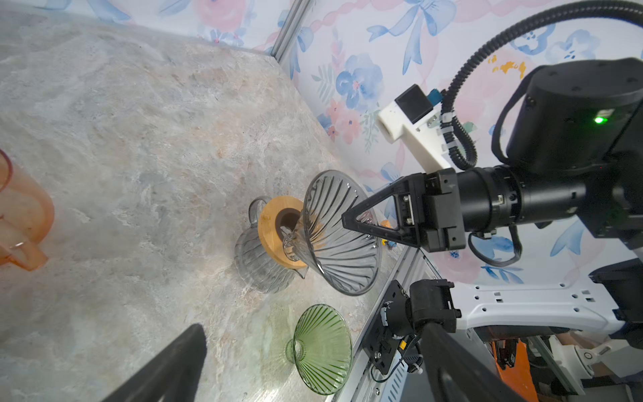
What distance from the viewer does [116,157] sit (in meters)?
0.324

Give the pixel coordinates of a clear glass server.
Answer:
(257, 272)

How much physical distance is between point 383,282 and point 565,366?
1.044 meters

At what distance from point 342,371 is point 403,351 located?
0.242m

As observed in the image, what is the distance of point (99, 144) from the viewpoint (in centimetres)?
31.9

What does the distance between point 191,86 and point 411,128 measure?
462 millimetres

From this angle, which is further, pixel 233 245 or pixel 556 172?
pixel 233 245

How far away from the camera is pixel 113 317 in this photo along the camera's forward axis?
0.815ft

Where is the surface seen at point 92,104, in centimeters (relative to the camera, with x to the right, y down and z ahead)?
(-33.6, -14.3, 33.8)

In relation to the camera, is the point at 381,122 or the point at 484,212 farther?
the point at 381,122

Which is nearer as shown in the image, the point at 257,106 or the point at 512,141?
the point at 512,141

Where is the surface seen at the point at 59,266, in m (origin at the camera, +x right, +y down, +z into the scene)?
(-0.277, 0.061, 0.242)

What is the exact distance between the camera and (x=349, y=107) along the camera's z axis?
71.4 cm

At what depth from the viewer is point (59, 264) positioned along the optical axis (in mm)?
243

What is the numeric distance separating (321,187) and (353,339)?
0.324m

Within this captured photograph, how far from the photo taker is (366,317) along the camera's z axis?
46.6 centimetres

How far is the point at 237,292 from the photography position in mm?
338

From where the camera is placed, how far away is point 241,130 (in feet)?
1.643
